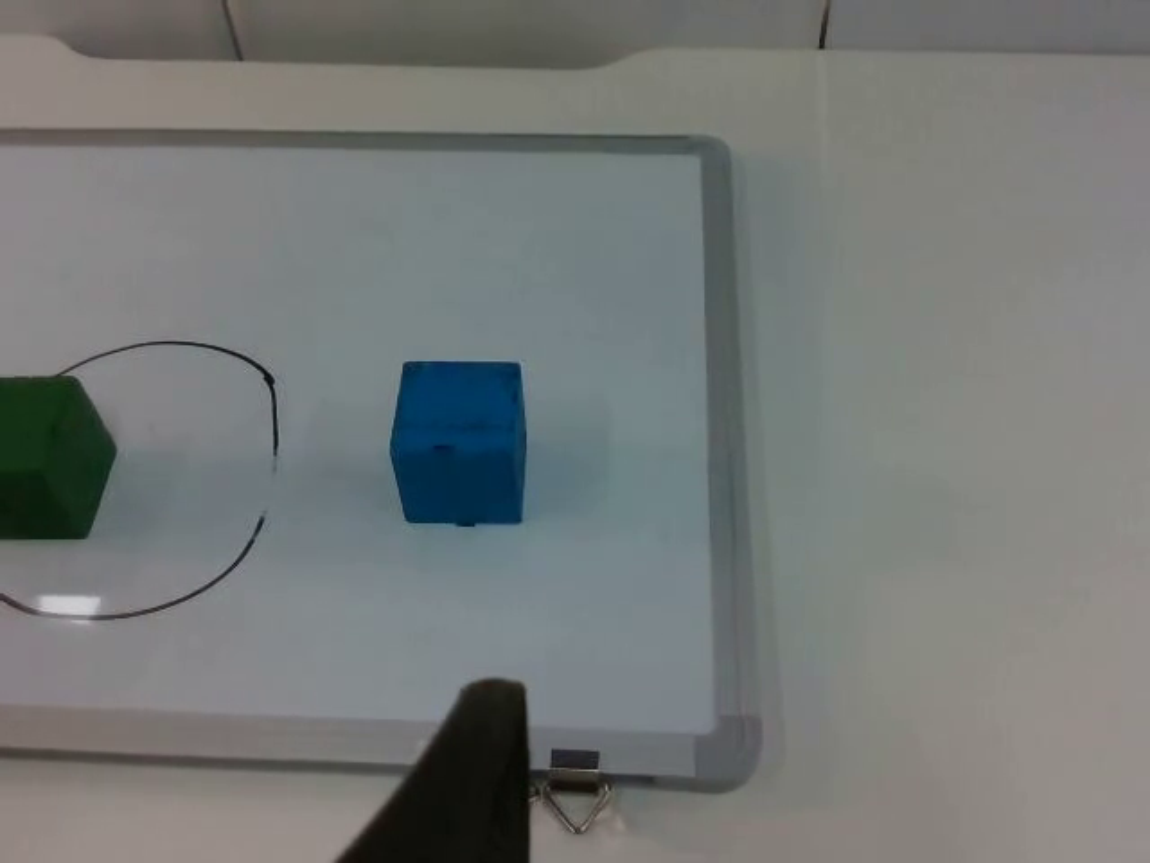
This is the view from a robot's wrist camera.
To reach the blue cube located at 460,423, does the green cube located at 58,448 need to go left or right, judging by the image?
right

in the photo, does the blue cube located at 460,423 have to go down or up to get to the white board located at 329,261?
up

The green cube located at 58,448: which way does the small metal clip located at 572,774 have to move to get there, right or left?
left

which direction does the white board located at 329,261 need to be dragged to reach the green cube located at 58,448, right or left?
left

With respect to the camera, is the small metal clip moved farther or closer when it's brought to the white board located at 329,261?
farther

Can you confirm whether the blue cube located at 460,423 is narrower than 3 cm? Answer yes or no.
No.

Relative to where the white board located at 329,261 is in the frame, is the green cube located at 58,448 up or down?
down

